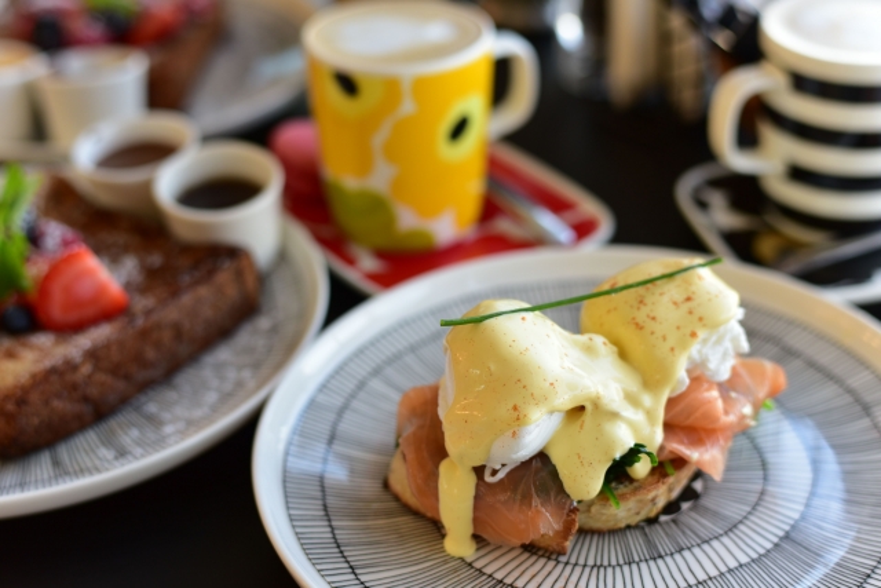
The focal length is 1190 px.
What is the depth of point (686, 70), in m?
0.73
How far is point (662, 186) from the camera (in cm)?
68.6
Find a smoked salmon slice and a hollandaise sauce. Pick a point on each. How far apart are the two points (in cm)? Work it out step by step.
Smoked salmon slice: at (496, 501), depth ≈ 42.6 cm
Hollandaise sauce: at (570, 382), depth ≈ 41.1 cm
Offset in the image plane ≈ 5.1 cm
Depth offset = 42.6 - 41.1 = 1.5 cm
Straight-line distance = sqrt(offset in the image plane^2 + depth offset^2) = sqrt(5.1^2 + 1.5^2) = 5.3 cm
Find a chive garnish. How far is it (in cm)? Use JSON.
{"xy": [576, 299], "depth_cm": 43.5}
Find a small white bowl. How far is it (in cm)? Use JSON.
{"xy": [230, 219], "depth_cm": 58.7}
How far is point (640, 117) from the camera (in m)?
0.77
